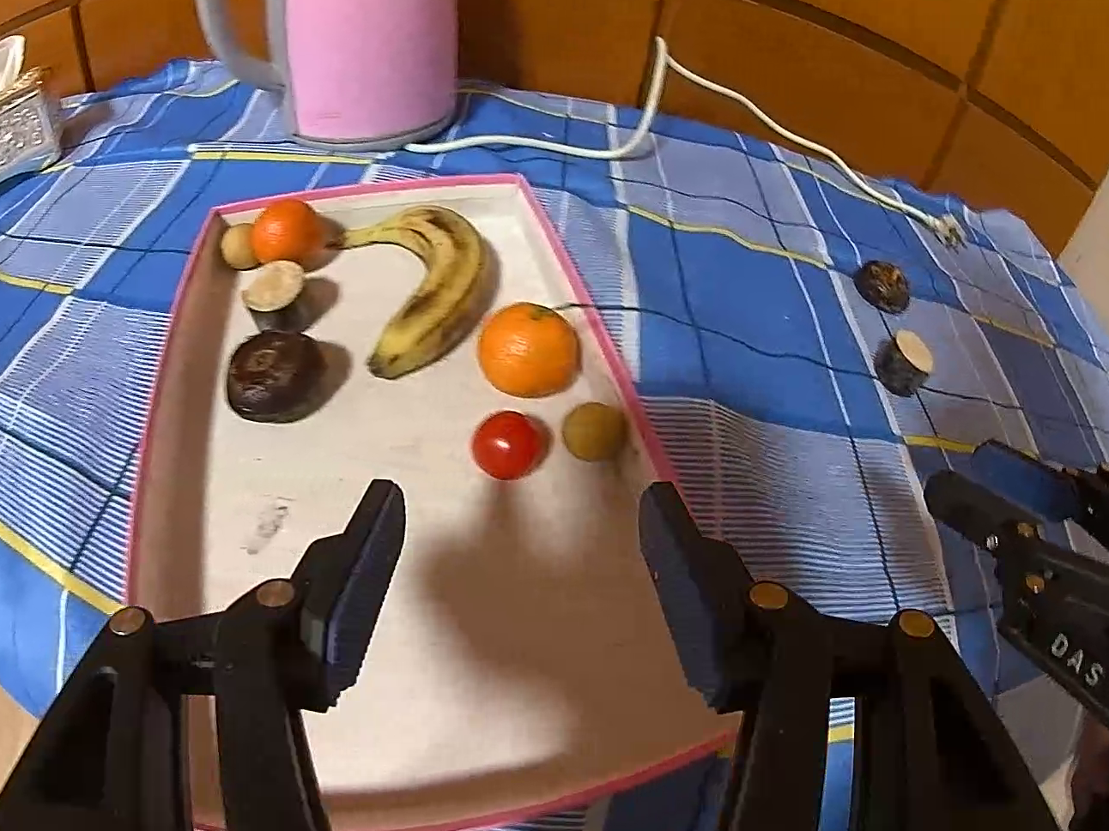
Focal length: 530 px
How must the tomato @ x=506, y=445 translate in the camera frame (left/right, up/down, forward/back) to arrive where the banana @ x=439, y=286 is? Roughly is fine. 3 centimetres left, 6 centimetres up, 5 centimetres forward.
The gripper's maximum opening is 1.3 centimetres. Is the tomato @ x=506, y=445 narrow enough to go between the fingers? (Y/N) N.
